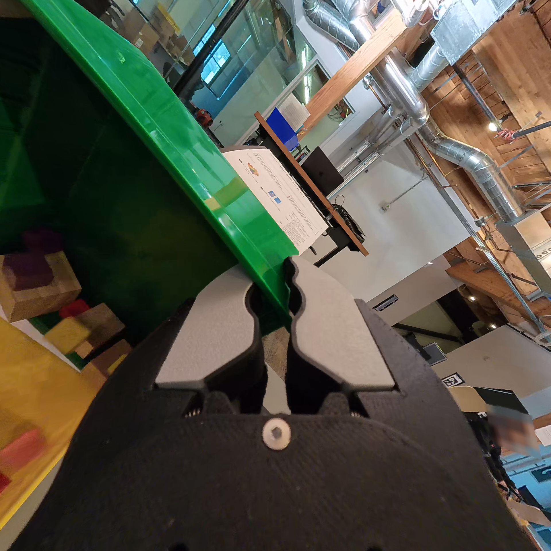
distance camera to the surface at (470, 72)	2.77 meters.
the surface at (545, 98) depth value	2.10 meters.
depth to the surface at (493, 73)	2.16 meters.
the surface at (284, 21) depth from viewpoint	3.47 meters.
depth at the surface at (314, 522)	0.04 meters.
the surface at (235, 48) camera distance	4.27 meters.
